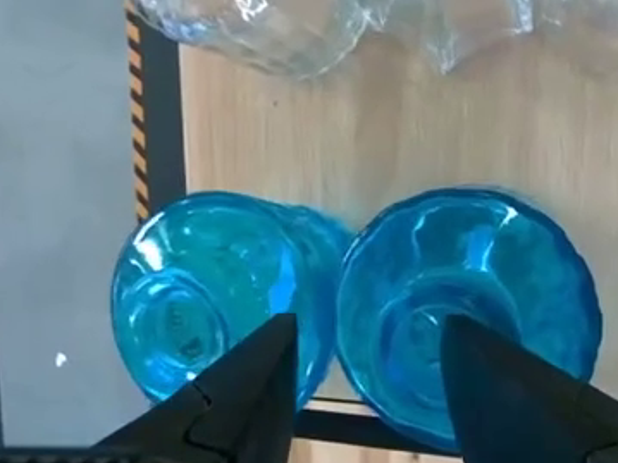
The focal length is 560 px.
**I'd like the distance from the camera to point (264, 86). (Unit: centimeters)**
About 23 centimeters.

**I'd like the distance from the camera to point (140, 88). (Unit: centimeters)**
About 141 centimeters.

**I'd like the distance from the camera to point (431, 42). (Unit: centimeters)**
About 20 centimeters.

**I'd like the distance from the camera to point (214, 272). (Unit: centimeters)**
About 14 centimeters.

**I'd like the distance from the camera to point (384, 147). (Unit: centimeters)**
About 21 centimeters.

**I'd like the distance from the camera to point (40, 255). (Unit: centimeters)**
About 156 centimeters.

